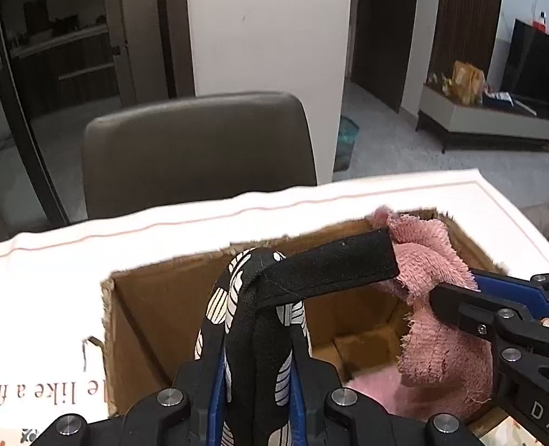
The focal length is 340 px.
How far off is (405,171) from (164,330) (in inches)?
77.84

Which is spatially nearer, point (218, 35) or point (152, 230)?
point (152, 230)

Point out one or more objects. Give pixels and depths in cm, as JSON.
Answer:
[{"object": "open cardboard box", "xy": [151, 315], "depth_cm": 19.7}, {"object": "black-and-white patterned oven mitt", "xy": [257, 342], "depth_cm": 9.3}]

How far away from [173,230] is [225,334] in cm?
33.9

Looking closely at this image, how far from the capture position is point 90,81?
2.56 m

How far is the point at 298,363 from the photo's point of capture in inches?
3.63

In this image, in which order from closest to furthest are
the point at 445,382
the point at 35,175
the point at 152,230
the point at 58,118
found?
the point at 445,382 → the point at 152,230 → the point at 35,175 → the point at 58,118

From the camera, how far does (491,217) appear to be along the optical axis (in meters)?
0.47

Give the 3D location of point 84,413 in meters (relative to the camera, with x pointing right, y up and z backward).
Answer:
(-0.173, -0.172, -0.233)

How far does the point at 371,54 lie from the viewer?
283.6cm

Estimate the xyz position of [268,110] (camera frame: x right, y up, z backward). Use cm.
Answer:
(-0.8, 17.6, -50.8)

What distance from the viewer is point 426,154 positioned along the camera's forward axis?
213.2cm

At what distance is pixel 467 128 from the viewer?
6.671 ft

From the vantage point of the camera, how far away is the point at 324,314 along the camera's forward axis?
0.862ft

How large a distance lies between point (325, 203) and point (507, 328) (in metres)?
0.38

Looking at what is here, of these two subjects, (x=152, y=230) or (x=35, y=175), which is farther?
(x=35, y=175)

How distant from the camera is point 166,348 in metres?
0.23

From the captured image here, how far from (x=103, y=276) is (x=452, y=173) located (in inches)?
23.11
